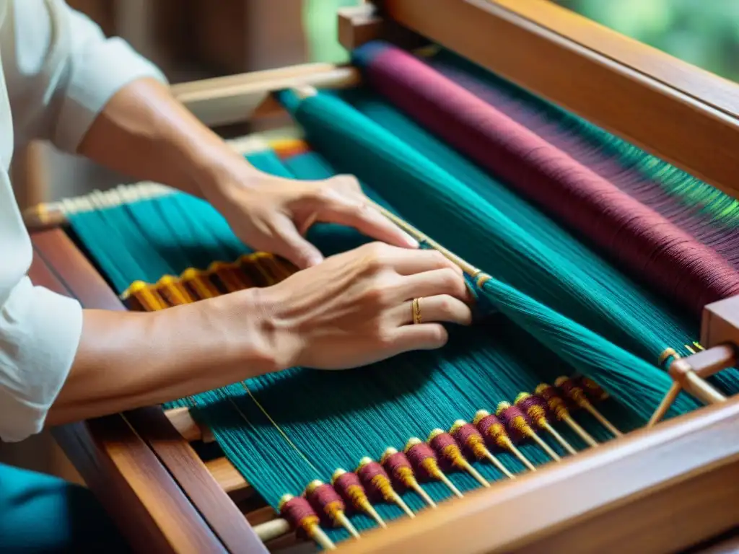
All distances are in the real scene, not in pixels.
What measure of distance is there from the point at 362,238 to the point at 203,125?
0.29 m

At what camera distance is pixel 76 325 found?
2.49ft

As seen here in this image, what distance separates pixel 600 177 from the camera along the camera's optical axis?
101 centimetres

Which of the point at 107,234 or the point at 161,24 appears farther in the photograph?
the point at 161,24

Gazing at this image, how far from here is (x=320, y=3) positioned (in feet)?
7.91

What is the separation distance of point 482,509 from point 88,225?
0.74 meters

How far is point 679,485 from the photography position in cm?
58

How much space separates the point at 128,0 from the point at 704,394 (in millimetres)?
2024

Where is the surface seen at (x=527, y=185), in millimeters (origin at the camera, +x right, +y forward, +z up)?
(191, 1068, 111)

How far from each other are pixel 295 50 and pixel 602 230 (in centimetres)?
168

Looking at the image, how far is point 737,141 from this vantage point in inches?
35.1

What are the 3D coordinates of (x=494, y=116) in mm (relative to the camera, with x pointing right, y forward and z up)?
(163, 1143, 208)

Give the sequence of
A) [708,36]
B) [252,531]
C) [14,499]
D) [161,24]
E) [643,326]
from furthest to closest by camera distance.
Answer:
[161,24] → [708,36] → [14,499] → [643,326] → [252,531]

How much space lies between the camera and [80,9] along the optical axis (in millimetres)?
2232

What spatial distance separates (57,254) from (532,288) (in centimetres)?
56

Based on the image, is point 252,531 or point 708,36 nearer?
point 252,531

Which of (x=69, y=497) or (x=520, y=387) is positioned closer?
(x=520, y=387)

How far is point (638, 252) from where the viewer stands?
2.97ft

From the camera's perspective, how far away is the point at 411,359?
880 mm

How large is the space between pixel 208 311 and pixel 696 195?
558 mm

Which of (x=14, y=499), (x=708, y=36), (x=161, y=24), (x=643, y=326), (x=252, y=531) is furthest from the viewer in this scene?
(x=161, y=24)

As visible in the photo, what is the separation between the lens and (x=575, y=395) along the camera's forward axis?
0.81 m

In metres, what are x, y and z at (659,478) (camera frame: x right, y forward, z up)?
(0.19, 0.57, -0.13)
